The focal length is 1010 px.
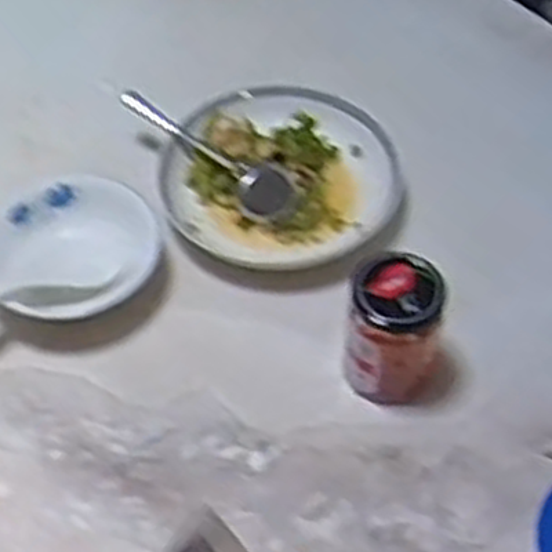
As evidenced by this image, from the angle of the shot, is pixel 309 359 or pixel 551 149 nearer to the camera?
pixel 309 359

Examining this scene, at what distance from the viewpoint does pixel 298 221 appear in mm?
860

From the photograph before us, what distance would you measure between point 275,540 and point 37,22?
614 mm

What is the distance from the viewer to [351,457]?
2.401ft

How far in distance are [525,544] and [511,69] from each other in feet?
1.43

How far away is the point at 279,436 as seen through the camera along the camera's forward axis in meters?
0.74

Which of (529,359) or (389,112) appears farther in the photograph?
(389,112)

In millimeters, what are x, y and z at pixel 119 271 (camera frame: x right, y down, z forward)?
(-124, -4, 803)

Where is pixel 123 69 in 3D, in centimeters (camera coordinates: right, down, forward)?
(-15.6, -21.1, 102.7)

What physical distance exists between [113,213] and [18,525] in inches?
10.32

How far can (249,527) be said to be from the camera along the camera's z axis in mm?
705

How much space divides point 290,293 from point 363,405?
0.11m

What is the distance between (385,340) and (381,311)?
0.03 m

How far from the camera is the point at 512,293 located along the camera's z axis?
79.1 cm

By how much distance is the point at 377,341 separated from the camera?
703 millimetres

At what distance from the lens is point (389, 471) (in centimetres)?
72.6

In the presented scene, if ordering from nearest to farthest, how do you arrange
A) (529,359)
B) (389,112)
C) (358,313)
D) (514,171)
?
(358,313), (529,359), (514,171), (389,112)

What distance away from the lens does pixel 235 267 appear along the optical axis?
0.82 meters

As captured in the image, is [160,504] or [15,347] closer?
[160,504]

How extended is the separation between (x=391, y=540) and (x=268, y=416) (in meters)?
0.13

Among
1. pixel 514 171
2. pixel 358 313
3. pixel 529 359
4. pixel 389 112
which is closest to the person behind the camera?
pixel 358 313

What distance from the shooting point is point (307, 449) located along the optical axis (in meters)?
0.74

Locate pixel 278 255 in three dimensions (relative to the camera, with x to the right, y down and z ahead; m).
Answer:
(0.002, -0.017, 0.831)
